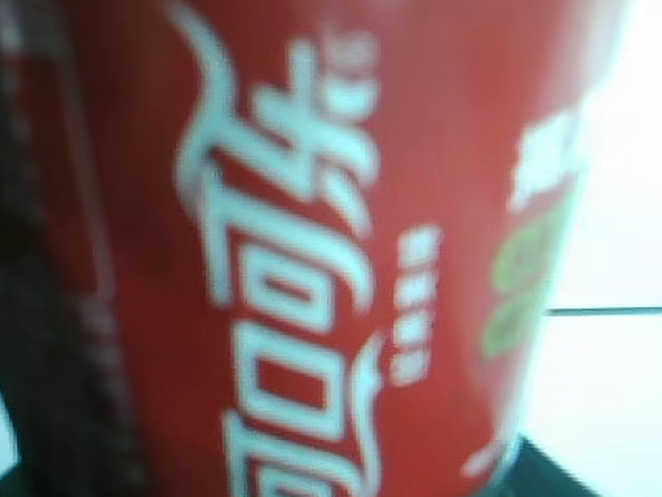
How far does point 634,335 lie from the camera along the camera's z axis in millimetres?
416

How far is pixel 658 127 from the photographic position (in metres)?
0.38

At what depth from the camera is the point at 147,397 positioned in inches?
2.39

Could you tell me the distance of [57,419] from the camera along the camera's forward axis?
0.215ft

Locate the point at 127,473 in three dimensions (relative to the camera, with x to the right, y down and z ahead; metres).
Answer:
(-0.018, 0.020, 0.065)

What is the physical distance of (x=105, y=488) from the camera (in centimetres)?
6.8

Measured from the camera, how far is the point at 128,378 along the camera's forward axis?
0.197 feet

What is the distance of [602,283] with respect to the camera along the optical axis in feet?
1.32

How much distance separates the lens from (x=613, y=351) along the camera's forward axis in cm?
41.7

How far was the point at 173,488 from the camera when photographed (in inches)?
2.54
